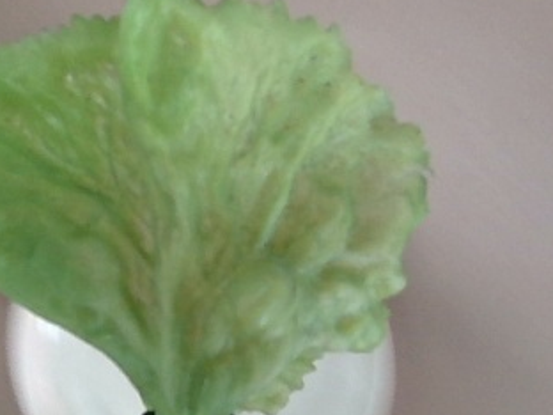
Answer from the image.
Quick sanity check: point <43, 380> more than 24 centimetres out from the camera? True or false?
true
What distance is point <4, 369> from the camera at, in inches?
approximately 15.5 inches
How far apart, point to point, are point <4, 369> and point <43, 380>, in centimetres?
approximately 3.7 centimetres
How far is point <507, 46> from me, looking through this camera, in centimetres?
approximately 35.8 centimetres
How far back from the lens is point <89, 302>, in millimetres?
approximately 133 millimetres
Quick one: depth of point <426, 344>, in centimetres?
approximately 37.0 centimetres
